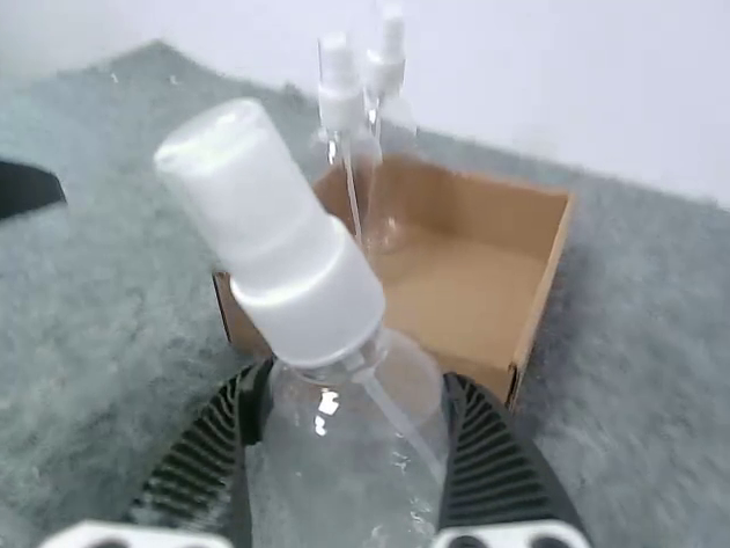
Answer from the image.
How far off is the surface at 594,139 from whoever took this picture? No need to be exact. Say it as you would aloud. forty-four centimetres
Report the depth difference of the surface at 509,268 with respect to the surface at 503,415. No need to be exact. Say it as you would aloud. twenty-five centimetres
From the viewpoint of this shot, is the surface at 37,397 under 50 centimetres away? yep
